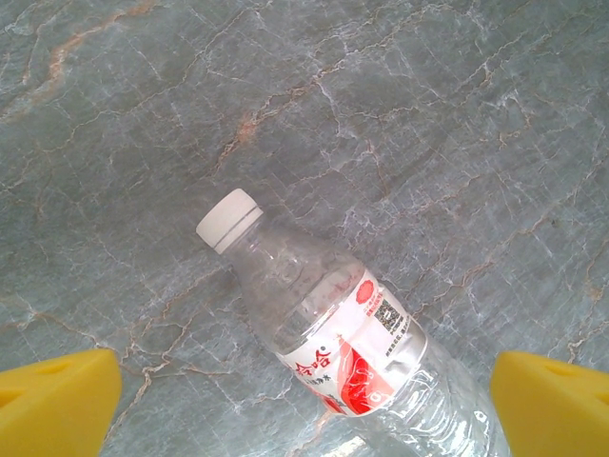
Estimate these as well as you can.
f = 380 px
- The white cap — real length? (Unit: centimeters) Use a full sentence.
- Judging from the image, the white cap is about 3.1 cm long.
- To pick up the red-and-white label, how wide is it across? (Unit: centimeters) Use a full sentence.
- To fit around the red-and-white label, the fingers should spread 5.9 cm.
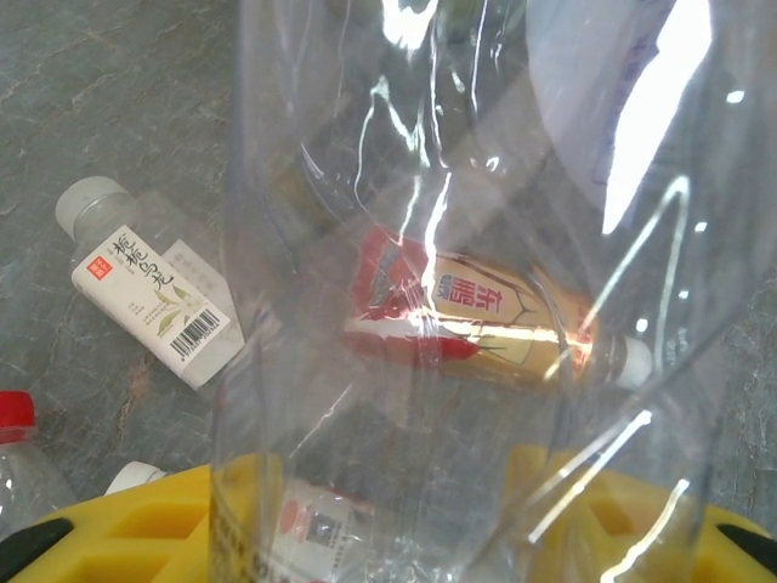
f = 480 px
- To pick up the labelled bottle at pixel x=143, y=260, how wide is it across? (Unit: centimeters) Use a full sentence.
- To fit around the labelled bottle at pixel x=143, y=260, the fingers should spread 12.8 cm.
